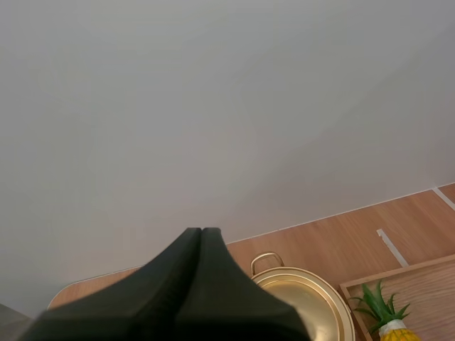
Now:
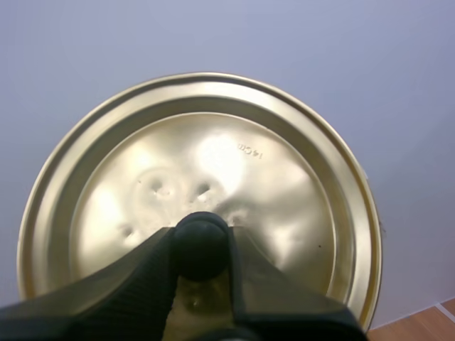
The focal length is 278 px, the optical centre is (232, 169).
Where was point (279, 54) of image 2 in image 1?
out of view
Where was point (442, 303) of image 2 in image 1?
[439, 188]
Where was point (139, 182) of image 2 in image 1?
out of view
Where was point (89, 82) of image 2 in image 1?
out of view
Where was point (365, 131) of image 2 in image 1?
out of view
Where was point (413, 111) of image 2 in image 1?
out of view
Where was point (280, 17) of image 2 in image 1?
out of view
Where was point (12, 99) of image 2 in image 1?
out of view
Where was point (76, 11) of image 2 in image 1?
out of view
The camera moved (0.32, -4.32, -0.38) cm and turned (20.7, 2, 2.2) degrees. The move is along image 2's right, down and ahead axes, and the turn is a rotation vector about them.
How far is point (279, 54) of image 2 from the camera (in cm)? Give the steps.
Match in image 1: out of view, so can't triangulate
Estimated depth ≈ 29.9 cm
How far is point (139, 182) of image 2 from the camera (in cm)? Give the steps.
Match in image 1: out of view, so can't triangulate
Estimated depth ≈ 14.0 cm
